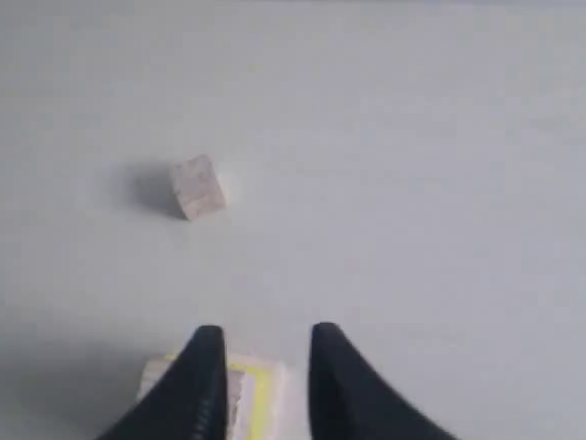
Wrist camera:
* **the small greyish-beige cube measured width:** 3.9 cm
